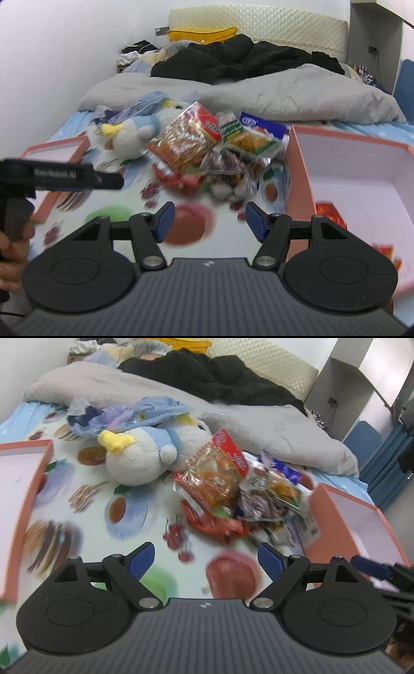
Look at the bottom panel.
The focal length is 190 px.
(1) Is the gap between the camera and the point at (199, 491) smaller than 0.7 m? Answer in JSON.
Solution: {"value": true}
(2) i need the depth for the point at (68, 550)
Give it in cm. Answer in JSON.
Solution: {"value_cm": 20.9}
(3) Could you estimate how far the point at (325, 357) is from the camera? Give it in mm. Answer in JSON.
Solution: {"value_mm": 1345}
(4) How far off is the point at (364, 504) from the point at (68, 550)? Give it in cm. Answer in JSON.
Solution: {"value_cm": 67.7}
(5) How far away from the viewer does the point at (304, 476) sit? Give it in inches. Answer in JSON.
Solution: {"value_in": 23.5}
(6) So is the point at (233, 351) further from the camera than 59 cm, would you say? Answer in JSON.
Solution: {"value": true}
